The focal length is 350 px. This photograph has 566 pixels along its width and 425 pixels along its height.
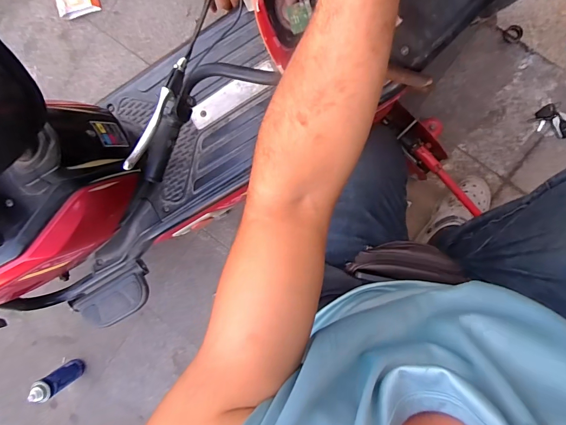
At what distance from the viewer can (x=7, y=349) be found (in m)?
1.038

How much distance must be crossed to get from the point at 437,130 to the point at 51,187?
32.46 inches

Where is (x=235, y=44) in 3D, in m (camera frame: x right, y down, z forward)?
(-0.086, -0.302, 0.624)

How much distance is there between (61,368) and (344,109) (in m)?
1.107

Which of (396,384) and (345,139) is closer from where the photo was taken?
(396,384)

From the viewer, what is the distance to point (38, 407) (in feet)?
3.383

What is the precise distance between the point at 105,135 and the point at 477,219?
2.363ft

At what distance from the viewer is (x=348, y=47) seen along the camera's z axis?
0.881 feet

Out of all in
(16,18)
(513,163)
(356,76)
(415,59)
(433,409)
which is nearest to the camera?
(433,409)

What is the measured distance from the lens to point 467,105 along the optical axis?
0.925m

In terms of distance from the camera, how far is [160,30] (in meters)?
0.991

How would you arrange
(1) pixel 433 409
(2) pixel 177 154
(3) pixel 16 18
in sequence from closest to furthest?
1. (1) pixel 433 409
2. (2) pixel 177 154
3. (3) pixel 16 18

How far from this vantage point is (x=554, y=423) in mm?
191

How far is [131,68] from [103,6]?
19.3 centimetres

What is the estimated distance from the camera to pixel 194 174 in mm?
648

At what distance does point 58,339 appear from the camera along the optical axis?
1.089 m

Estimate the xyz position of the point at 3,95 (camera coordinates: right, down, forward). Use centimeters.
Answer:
(-22.9, -9.6, 28.5)

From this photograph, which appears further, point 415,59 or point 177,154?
point 177,154

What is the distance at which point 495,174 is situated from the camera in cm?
91.3

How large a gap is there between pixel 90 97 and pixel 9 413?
38.86 inches

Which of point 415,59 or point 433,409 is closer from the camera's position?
point 433,409

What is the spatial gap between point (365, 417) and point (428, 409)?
0.054m

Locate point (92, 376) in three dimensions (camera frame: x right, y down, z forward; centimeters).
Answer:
(-58.5, 50.2, 106.4)
